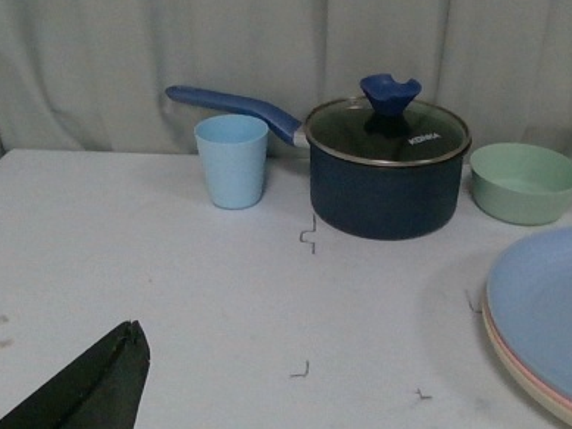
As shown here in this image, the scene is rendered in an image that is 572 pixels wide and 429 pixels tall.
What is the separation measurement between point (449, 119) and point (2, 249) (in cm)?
46.7

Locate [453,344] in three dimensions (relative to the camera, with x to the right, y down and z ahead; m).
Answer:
(0.133, 0.103, 0.458)

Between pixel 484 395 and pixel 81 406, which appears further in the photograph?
pixel 484 395

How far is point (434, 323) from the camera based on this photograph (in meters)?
0.478

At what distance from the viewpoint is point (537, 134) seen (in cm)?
68.5

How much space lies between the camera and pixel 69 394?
8.1 cm

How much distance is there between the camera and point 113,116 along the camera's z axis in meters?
0.722

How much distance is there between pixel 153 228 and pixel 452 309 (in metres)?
0.309

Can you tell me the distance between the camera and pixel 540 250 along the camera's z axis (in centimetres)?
51.4

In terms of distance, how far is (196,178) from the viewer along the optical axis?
27.98 inches

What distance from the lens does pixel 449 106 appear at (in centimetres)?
66.3

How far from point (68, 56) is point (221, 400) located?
0.457 m

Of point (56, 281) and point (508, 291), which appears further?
point (56, 281)

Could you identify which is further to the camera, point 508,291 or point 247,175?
point 247,175

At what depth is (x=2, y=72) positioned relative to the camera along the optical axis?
697 mm

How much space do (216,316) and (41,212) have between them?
0.889 feet

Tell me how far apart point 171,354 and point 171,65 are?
358 millimetres

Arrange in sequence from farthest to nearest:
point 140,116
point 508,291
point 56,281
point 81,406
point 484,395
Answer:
point 140,116, point 56,281, point 508,291, point 484,395, point 81,406

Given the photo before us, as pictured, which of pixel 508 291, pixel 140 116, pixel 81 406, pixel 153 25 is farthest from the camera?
pixel 140 116

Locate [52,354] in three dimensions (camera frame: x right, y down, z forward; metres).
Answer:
(-0.179, 0.108, 0.461)

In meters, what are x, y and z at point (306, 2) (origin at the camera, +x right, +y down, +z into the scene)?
(0.022, -0.224, 0.612)

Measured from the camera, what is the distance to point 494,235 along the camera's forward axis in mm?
592

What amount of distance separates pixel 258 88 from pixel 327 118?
106mm
